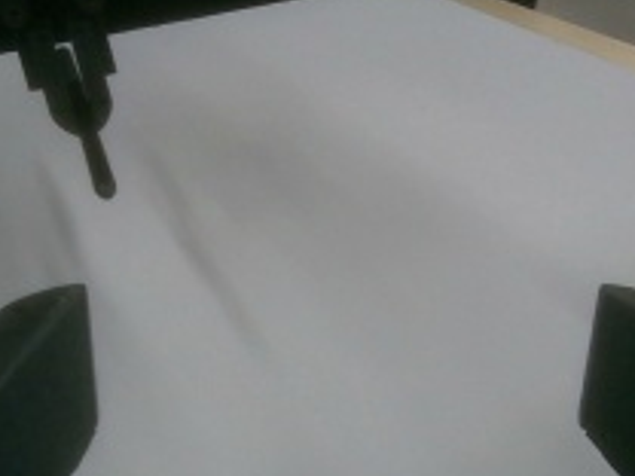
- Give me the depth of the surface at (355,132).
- about 39.4 cm
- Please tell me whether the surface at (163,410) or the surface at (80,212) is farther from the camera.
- the surface at (80,212)
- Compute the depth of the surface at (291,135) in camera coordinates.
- about 38.9 cm
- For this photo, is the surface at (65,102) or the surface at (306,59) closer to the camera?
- the surface at (65,102)
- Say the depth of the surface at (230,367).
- about 24.0 cm
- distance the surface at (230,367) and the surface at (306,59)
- about 30.2 cm
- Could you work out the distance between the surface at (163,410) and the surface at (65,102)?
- about 12.1 cm
